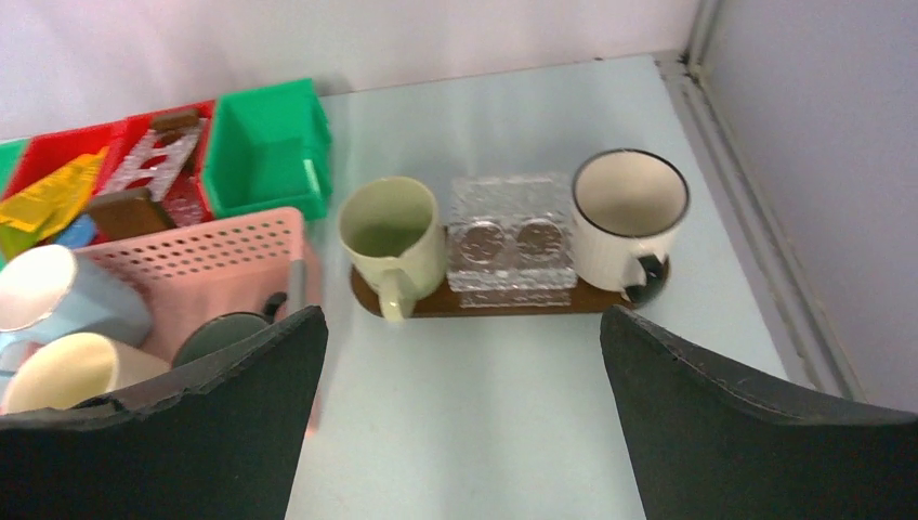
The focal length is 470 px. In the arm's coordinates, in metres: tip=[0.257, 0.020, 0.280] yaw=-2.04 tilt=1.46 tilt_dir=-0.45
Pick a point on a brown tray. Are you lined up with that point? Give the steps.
Brown tray: pixel (591, 300)
Going straight down, the gripper lands at: (516, 463)
Gap right in the image ≈ 0.078 m
Gap up in the image ≈ 0.133 m
Image right, in the arm's axes = (cos(yaw), sin(yaw)) = (cos(-2.04), sin(-2.04)) = (-0.452, -0.892)
Image up, in the arm's axes = (-sin(yaw), cos(yaw)) = (0.892, -0.452)
Move = gap right × image right + gap up × image up = 0.078 × (-0.452, -0.892) + 0.133 × (0.892, -0.452) = (0.083, -0.130) m
Target = tip + move = (0.257, 0.020) + (0.083, -0.130) = (0.340, -0.110) m
Length of the move = √(0.083² + (-0.130)²) = 0.154 m
Lined up (within 0.02 m)? 0.154 ≥ 0.02, so no
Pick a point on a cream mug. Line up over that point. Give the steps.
Cream mug: pixel (390, 230)
Going straight down, the gripper lands at: (516, 463)
Gap right in the image ≈ -0.103 m
Gap up in the image ≈ 0.201 m
Image right, in the arm's axes = (cos(yaw), sin(yaw)) = (cos(-2.04), sin(-2.04)) = (-0.452, -0.892)
Image up, in the arm's axes = (-sin(yaw), cos(yaw)) = (0.892, -0.452)
Move = gap right × image right + gap up × image up = -0.103 × (-0.452, -0.892) + 0.201 × (0.892, -0.452) = (0.226, 0.001) m
Target = tip + move = (0.257, 0.020) + (0.226, 0.001) = (0.483, 0.021) m
Length of the move = √(0.226² + 0.001²) = 0.226 m
Lined up before the move (within 0.02 m)? 0.226 ≥ 0.02, so no
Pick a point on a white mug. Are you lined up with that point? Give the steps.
White mug: pixel (629, 189)
Going straight down, the gripper lands at: (516, 463)
Gap right in the image ≈ 0.117 m
Gap up in the image ≈ 0.203 m
Image right, in the arm's axes = (cos(yaw), sin(yaw)) = (cos(-2.04), sin(-2.04)) = (-0.452, -0.892)
Image up, in the arm's axes = (-sin(yaw), cos(yaw)) = (0.892, -0.452)
Move = gap right × image right + gap up × image up = 0.117 × (-0.452, -0.892) + 0.203 × (0.892, -0.452) = (0.128, -0.196) m
Target = tip + move = (0.257, 0.020) + (0.128, -0.196) = (0.385, -0.176) m
Length of the move = √(0.128² + (-0.196)²) = 0.234 m
Lined up (within 0.02 m)? 0.234 ≥ 0.02, so no
